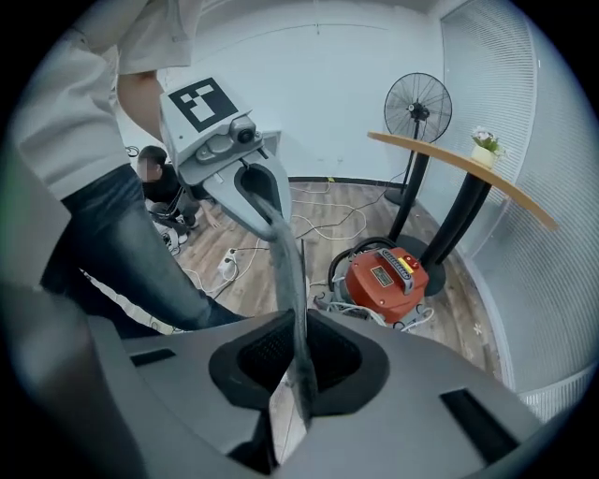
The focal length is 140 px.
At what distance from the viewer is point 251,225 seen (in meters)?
0.14

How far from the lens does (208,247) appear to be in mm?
1075

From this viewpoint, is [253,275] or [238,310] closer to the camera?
[238,310]

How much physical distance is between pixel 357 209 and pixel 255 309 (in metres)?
1.29

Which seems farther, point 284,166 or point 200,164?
point 284,166

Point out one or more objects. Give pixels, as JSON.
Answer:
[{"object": "fan", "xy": [417, 108]}, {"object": "curved wooden table", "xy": [459, 159]}]

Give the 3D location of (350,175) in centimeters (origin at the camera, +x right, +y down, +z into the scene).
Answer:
(68.1, -92.4, 184.3)

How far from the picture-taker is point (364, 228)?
3.796ft

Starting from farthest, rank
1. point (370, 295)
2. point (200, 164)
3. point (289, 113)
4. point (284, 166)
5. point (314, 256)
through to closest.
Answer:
1. point (284, 166)
2. point (289, 113)
3. point (314, 256)
4. point (370, 295)
5. point (200, 164)

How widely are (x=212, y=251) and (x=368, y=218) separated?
1.41 metres

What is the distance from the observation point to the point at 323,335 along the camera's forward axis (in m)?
0.08

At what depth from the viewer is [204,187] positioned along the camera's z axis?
0.392 feet

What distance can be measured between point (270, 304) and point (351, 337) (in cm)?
76.6

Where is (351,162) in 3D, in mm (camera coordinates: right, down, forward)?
(663, -1060, 1714)

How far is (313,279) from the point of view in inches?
32.87

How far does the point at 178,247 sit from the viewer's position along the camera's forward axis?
108.4 cm

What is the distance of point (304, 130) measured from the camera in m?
1.53

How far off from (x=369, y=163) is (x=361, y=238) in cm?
126.6
